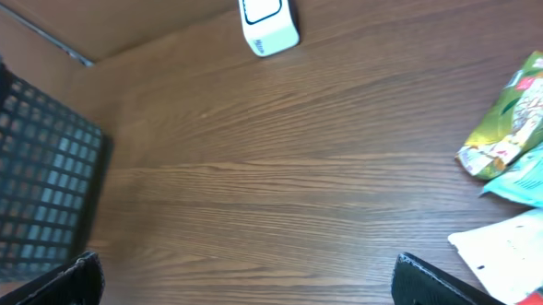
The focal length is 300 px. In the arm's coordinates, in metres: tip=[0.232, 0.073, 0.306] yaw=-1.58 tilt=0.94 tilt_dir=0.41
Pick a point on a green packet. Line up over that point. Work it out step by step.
Green packet: pixel (507, 134)
Spot straight below the gripper: (380, 283)
Offset right in the picture: about 0.147 m
Offset up in the picture: about 0.135 m
Picture right, in the arm's axes = (cos(yaw), sin(yaw)) = (cos(-1.58), sin(-1.58)) = (-0.009, -1.000)
Picture up, in the arm's axes = (-sin(yaw), cos(yaw)) = (1.000, -0.009)
Move = offset right * picture right + offset up * picture up = 0.147 * (-0.009, -1.000) + 0.135 * (1.000, -0.009) = (0.134, -0.148) m
Goal = tip + move = (0.232, 0.073) + (0.134, -0.148) = (0.366, -0.075) m
Length of the move = sqrt(0.134^2 + (-0.148)^2) = 0.200 m
Already lined up (within 0.02 m)? 0.200 >= 0.02, so no
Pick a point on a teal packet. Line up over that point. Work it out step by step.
Teal packet: pixel (517, 185)
Spot straight below the gripper: (380, 283)
Offset right in the picture: about 0.142 m
Offset up in the picture: about 0.085 m
Picture right, in the arm's axes = (cos(yaw), sin(yaw)) = (cos(-1.58), sin(-1.58)) = (-0.009, -1.000)
Picture up, in the arm's axes = (-sin(yaw), cos(yaw)) = (1.000, -0.009)
Move = offset right * picture right + offset up * picture up = 0.142 * (-0.009, -1.000) + 0.085 * (1.000, -0.009) = (0.084, -0.143) m
Goal = tip + move = (0.232, 0.073) + (0.084, -0.143) = (0.316, -0.070) m
Length of the move = sqrt(0.084^2 + (-0.143)^2) = 0.166 m
Already lined up (within 0.02 m)? 0.166 >= 0.02, so no
